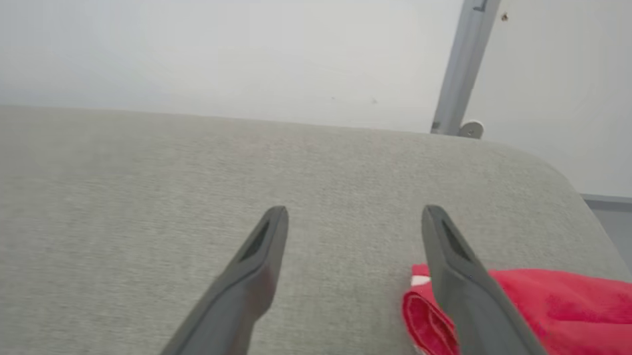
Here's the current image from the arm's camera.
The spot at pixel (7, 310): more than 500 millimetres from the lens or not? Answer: Nope
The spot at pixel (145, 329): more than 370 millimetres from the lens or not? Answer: Nope
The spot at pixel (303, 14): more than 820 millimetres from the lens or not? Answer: Nope
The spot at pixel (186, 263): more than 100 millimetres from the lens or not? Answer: Yep
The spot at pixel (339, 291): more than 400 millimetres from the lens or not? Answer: Nope
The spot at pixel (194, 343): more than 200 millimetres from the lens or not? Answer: Nope
